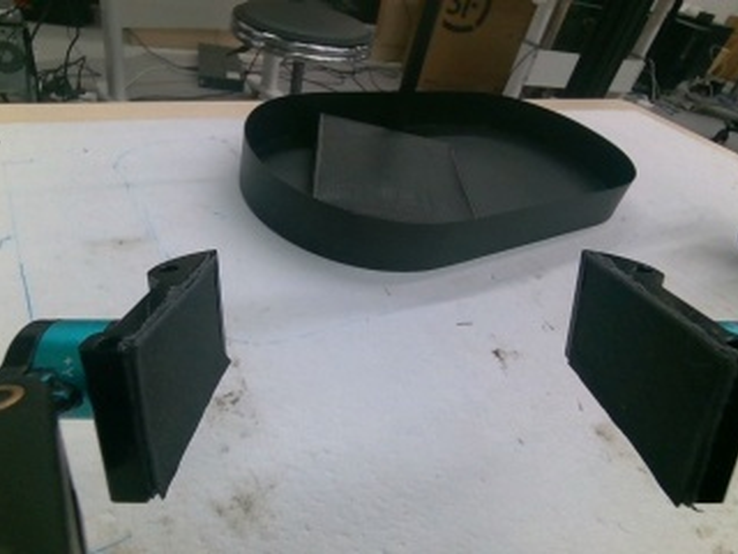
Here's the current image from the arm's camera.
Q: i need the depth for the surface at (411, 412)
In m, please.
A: Around 0.189 m.
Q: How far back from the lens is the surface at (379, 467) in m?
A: Around 0.168 m.
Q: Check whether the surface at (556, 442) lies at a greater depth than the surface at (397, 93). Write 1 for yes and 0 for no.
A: 0
